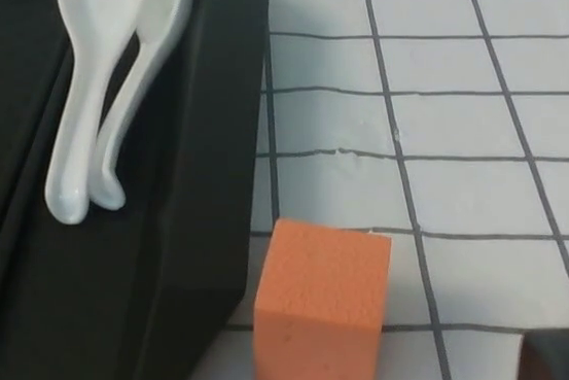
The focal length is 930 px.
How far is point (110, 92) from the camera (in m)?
0.345
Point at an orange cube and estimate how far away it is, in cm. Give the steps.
Pixel: (321, 299)
Endpoints: (255, 302), (383, 320)
Apparent size = √((383 - 255)² + (320 - 302)²) = 129 px
True size ≈ 3.3 cm
Depth = focal length × true size / apparent size = 930 × 3.3 / 129 = 23.8 cm
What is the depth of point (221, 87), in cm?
32.5
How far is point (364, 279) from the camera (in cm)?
24.7
